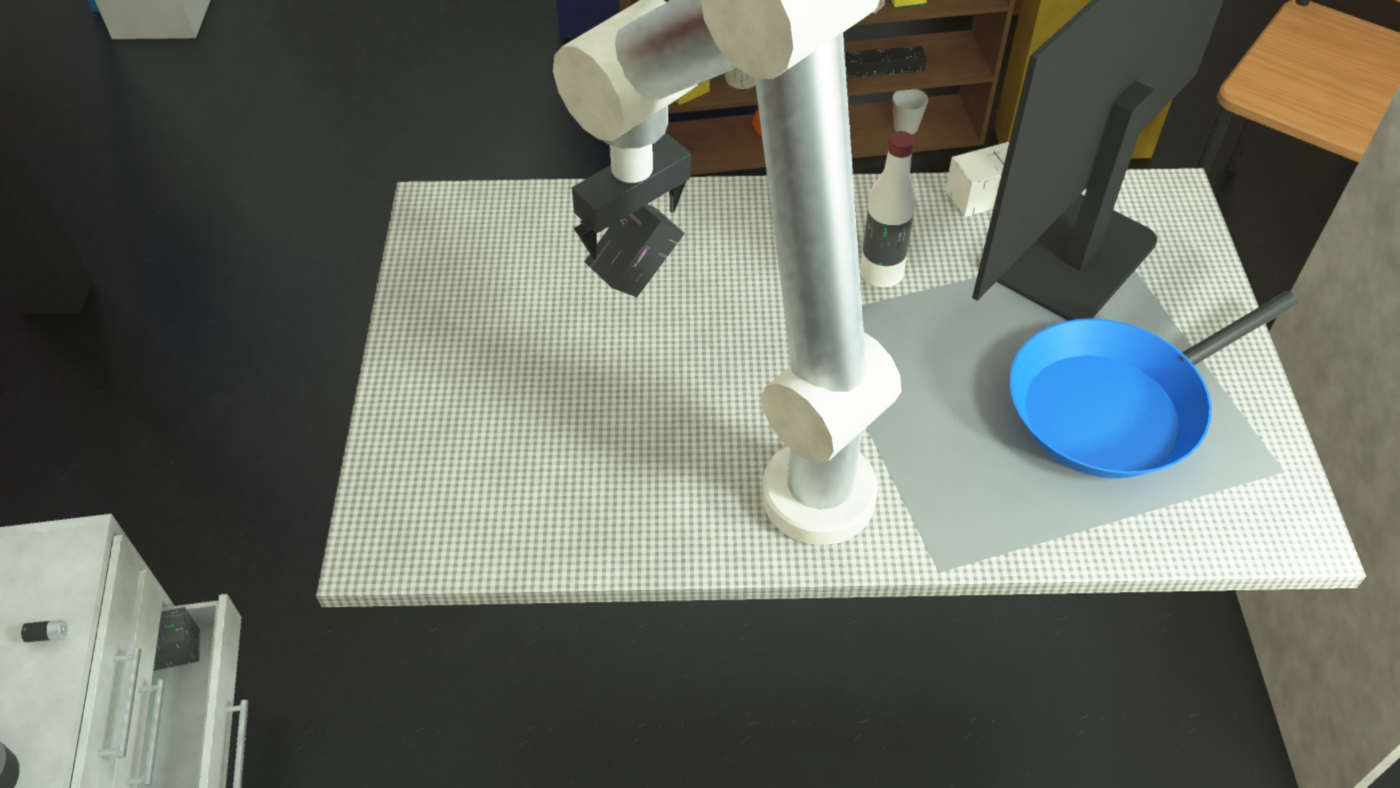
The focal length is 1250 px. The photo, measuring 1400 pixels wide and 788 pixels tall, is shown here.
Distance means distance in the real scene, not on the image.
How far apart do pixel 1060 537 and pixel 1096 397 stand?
0.217 meters

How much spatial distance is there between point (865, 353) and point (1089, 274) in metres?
0.543

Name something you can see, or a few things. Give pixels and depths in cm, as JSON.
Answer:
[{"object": "monitor", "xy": [1087, 148], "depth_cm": 151.0}, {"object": "box", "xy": [634, 249], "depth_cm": 141.2}]

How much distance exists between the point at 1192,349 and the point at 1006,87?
158.1cm

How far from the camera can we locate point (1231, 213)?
2.913 meters

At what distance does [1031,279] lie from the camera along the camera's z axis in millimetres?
1683

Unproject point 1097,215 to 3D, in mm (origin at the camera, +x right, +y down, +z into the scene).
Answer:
(513, -230, 1613)

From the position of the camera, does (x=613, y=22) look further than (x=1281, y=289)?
No

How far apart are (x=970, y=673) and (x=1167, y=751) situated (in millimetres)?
344

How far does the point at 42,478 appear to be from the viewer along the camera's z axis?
246.9cm

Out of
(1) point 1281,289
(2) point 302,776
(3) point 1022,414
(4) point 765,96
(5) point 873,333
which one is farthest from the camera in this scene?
(1) point 1281,289

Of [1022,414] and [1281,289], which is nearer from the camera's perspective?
[1022,414]

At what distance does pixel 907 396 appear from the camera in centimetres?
157.2

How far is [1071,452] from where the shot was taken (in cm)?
151.2

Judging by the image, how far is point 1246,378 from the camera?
158.8 centimetres

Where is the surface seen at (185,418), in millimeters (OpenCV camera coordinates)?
(-1053, 50, 2560)

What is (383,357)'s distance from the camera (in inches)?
63.74

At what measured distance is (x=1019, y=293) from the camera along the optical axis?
1.676m
